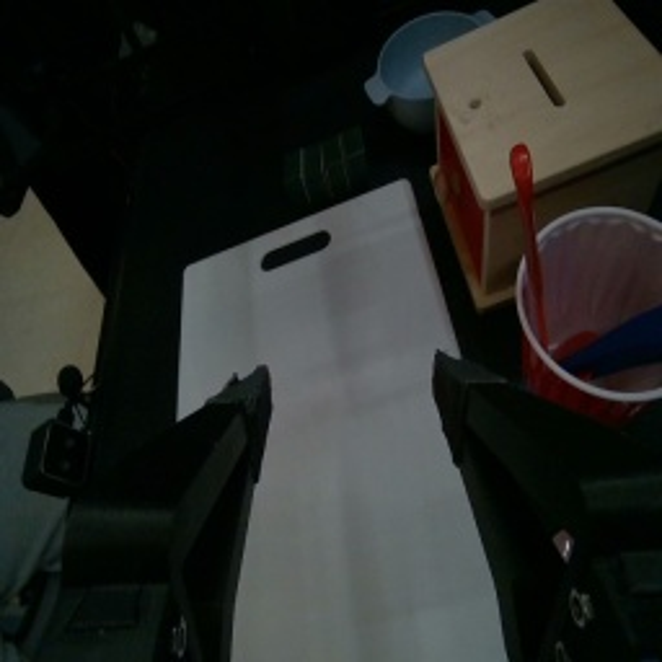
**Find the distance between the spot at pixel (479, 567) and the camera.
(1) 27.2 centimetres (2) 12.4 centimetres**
1

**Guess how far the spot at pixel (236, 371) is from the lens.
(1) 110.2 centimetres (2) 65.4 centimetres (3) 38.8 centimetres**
3

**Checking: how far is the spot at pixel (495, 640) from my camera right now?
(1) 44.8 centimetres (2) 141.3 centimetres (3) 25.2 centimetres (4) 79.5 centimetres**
3

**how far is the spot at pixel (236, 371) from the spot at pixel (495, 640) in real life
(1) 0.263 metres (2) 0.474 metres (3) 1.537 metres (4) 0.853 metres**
1

